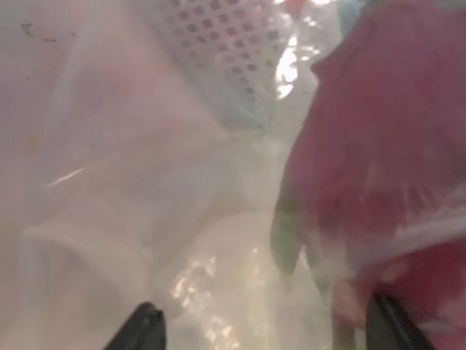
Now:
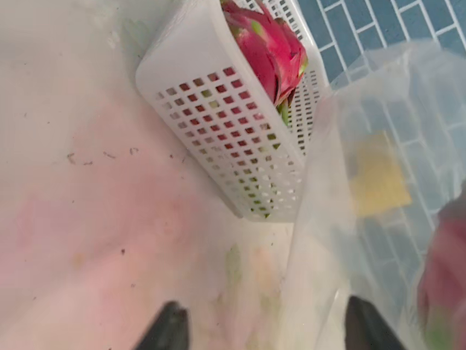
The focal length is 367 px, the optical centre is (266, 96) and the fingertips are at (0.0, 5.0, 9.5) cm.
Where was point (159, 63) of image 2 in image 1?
out of view
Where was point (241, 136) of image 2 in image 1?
[237, 35]
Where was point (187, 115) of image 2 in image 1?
[177, 7]
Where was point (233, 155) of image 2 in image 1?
[228, 60]
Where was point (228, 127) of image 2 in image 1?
[223, 25]
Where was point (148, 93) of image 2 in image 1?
out of view
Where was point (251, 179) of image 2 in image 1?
[247, 90]
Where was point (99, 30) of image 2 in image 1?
out of view
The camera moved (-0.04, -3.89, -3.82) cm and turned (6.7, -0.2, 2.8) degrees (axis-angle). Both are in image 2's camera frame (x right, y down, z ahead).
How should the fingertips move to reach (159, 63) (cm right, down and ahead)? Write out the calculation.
Match in image 1: out of view, so can't triangulate
Depth by eye ≈ 27.2 cm
Right of the camera = (x − centre x) × depth ÷ focal length = (159 − 266) × 27.2 ÷ 367 = -7.9 cm
Down from the camera = (y − centre y) × depth ÷ focal length = (63 − 96) × 27.2 ÷ 367 = -2.4 cm
From the fingertips = (right, down, depth) − fingertips = (-7.9, -2.4, 27.2) − (0.0, 5.0, 9.5) = (-7.9, -7.4, 17.7) cm
Is that point where the fingertips would close? no
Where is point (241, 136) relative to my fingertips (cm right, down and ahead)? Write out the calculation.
Match in image 1: (237, 35)
Lens distortion: small, but non-square pixels can throw off triangulation
Depth by eye ≈ 29.0 cm
Right of the camera ≈ -2.0 cm
Down from the camera ≈ 3.0 cm
From the fingertips = (right, down, depth) − fingertips = (-2.0, 3.0, 29.0) − (0.0, 5.0, 9.5) = (-2.0, -2.0, 19.5) cm
Is that point where the fingertips would close? no
